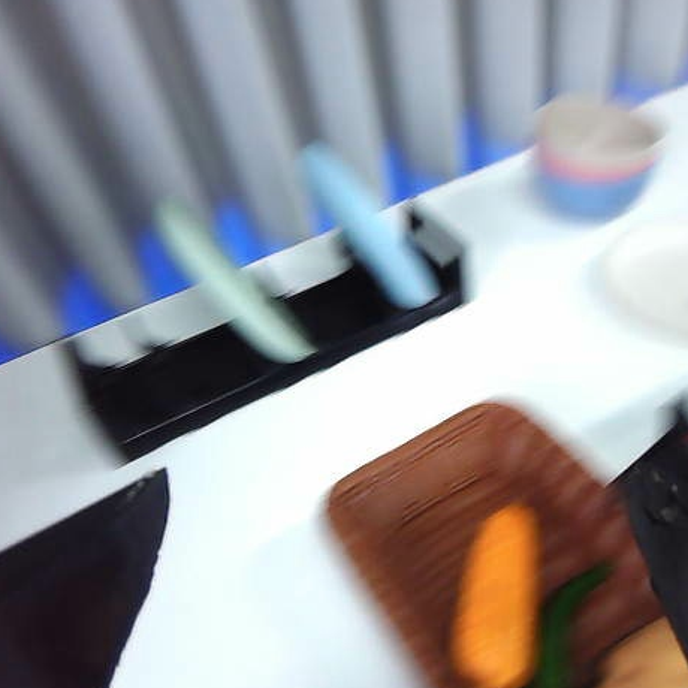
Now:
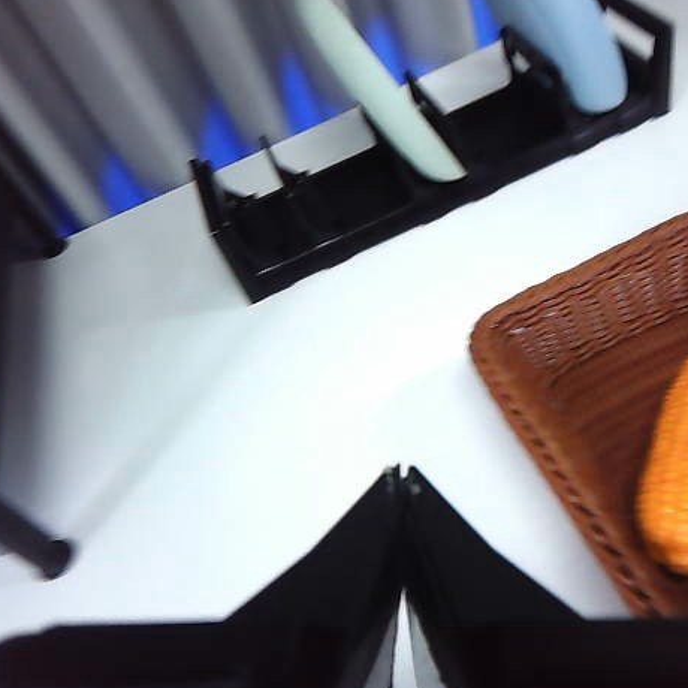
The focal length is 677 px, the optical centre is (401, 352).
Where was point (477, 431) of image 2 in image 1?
[329, 584]
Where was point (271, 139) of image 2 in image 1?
[131, 305]
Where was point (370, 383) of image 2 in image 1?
[234, 544]
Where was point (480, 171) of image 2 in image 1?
[325, 348]
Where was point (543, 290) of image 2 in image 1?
[380, 466]
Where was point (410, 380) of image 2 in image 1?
[270, 540]
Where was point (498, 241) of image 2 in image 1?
[342, 409]
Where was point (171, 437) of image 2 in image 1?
hidden
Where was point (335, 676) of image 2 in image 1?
on the gripper
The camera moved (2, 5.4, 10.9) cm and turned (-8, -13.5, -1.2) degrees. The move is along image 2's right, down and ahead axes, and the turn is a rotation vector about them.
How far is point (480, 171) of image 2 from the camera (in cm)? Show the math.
Same point in image 1: (325, 348)
Lens distortion: small
Corrected for the turn = (325, 348) rotated by (8, 13.5, 1.2) degrees = (487, 252)
Parallax in y = 252 - 171 = 81 px
Pixels from centre = 252 - 352 = -100 px
Depth = (focal length * move down - pixels from centre * move ahead) / parallax = (677 * 5.4 - (-100) * 10.9) / 81 = (3655.8 - (-1090)) / 81 = 4745.8 / 81 = 58.6 cm
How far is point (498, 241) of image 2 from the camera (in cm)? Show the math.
Same point in image 1: (342, 409)
Lens distortion: small
Corrected for the turn = (342, 409) rotated by (8, 13.5, 1.2) degrees = (502, 314)
Parallax in y = 314 - 241 = 73 px
Pixels from centre = 314 - 352 = -38 px
Depth = (focal length * move down - pixels from centre * move ahead) / parallax = (677 * 5.4 - (-38) * 10.9) / 73 = (3655.8 - (-414.2)) / 73 = 4070 / 73 = 55.8 cm
